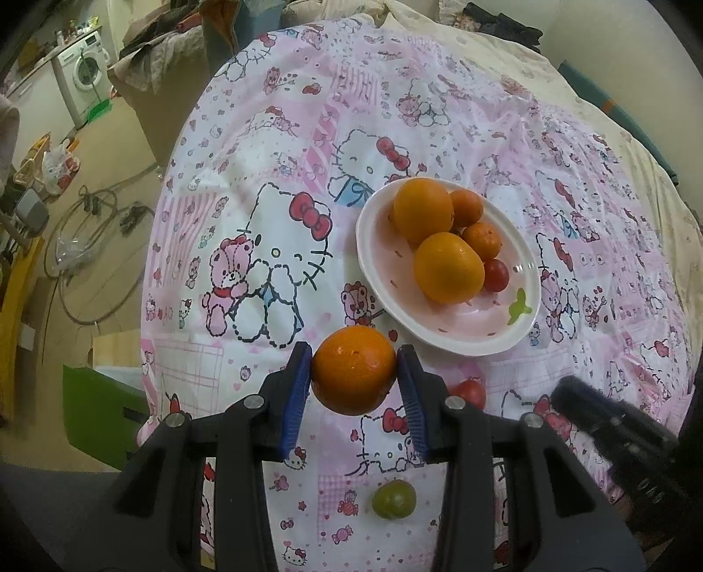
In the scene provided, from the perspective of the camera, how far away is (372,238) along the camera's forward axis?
0.775 ft

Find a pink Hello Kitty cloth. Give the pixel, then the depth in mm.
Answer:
[273, 247], 205 mm

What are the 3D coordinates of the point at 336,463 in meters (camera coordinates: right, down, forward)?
(-0.012, 0.123, 0.155)

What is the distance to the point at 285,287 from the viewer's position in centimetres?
20.0

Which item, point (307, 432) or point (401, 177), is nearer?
point (307, 432)

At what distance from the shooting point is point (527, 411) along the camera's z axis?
194mm

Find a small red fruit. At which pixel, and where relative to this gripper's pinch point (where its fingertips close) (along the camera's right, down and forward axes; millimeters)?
(497,275), offset (138, -41, 104)

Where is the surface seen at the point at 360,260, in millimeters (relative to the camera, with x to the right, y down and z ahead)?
(5, -17, 211)

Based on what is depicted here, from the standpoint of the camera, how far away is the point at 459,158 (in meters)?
0.317

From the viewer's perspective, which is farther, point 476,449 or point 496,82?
point 496,82

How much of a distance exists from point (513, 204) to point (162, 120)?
840 millimetres

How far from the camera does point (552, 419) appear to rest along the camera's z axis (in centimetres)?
18.2

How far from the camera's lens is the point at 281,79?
1.016 feet

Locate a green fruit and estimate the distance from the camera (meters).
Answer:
(394, 500), 0.134 meters

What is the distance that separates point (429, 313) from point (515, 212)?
20.4 centimetres

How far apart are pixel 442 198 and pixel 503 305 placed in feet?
0.395

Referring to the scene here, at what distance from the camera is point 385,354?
11.3 cm

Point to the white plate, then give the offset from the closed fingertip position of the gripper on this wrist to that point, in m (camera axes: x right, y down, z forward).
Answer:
(378, 277), offset (0.020, -0.038, 0.082)

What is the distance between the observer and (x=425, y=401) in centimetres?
7.8

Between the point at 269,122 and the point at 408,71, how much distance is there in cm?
30.6

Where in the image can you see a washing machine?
(86, 73)

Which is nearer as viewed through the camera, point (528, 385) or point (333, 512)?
point (333, 512)
